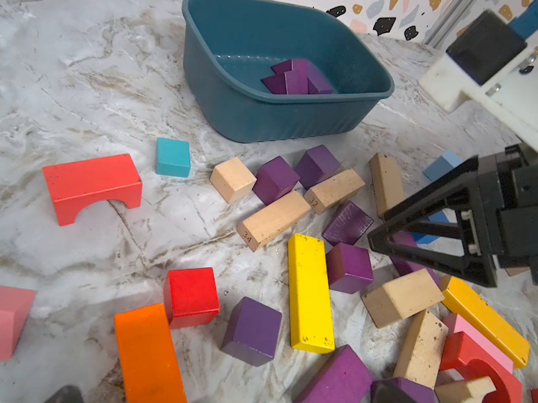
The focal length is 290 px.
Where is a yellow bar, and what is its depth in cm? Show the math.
Location: (310, 312)
Opposite edges: (306, 236), (313, 352)
Apparent size = √((313 - 306)² + (352 - 236)²) = 116 px
Actual size ≈ 8.6 cm
Depth = focal length · actual size / apparent size = 290 · 8.6 / 116 = 21.5 cm
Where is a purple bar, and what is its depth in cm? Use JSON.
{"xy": [328, 402], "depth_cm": 19.2}
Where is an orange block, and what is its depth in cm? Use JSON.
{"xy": [155, 395], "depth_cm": 15.1}
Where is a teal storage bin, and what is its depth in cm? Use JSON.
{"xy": [244, 33], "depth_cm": 36.3}
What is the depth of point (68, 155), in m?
0.234
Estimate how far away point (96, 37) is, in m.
0.317
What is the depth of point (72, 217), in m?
0.204
